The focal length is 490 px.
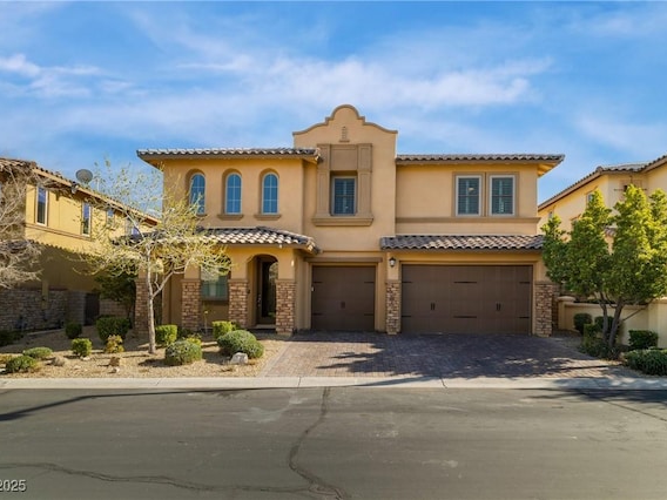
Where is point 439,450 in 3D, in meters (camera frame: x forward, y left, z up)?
(6.53, -1.42, -2.68)

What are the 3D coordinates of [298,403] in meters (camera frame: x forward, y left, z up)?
(9.26, 0.66, -2.90)

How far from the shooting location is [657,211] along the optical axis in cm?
1345

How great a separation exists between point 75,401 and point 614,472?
29.9 feet

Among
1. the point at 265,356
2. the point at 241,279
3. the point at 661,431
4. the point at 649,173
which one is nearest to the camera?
the point at 661,431

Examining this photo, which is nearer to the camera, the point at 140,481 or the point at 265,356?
the point at 140,481

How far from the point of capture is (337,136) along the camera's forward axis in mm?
18905

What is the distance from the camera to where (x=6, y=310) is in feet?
60.6

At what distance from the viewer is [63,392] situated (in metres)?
10.4

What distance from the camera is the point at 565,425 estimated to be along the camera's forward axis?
7721 millimetres

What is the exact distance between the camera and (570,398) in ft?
31.8

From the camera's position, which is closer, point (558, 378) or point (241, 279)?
point (558, 378)

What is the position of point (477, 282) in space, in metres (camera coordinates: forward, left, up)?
(18.12, -5.34, -1.20)

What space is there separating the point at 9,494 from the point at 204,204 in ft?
46.3

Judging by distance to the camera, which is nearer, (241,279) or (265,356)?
(265,356)

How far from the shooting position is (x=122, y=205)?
13935mm

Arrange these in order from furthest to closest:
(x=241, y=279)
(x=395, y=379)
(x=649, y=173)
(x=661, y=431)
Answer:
(x=649, y=173)
(x=241, y=279)
(x=395, y=379)
(x=661, y=431)

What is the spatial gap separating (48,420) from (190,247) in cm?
674

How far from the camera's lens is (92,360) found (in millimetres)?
13149

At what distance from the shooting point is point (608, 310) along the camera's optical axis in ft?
56.4

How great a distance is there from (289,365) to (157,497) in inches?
301

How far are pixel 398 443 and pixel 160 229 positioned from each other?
968 centimetres

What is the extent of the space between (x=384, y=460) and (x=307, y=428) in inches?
68.5
